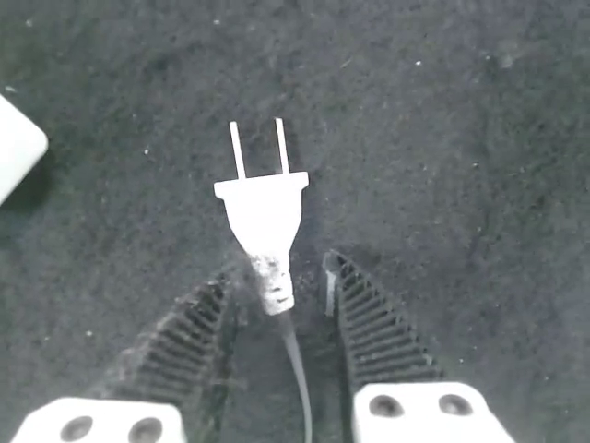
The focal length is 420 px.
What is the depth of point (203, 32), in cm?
10.7
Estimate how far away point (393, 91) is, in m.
0.115
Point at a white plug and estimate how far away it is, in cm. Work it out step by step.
Position in the image: (265, 215)
Edge pixels: (230, 228), (301, 197)
Apparent span = sqrt((301 - 230)^2 + (228 - 197)^2) = 77 px
True span: about 2.1 cm
Depth = focal length * true span / apparent span = 420 * 2.1 / 77 = 11.5 cm
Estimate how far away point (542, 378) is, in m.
0.146
